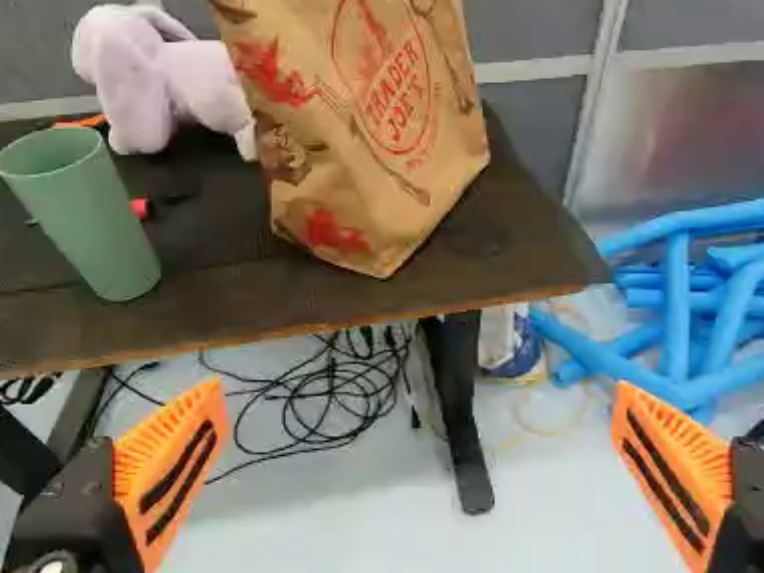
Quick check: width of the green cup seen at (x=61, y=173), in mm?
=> I'd estimate 81 millimeters.
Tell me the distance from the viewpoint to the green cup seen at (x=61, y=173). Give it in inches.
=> Roughly 16.3 inches.
